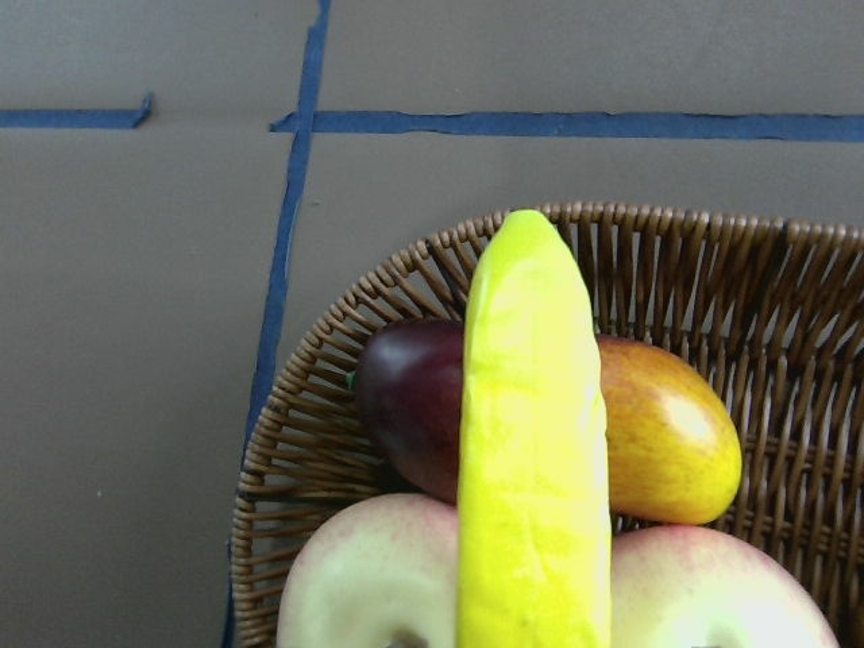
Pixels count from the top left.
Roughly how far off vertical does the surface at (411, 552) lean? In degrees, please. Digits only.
61
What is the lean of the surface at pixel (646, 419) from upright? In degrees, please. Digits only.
75
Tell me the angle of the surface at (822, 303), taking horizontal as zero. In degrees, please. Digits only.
51
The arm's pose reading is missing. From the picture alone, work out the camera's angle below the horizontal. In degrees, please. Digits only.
73
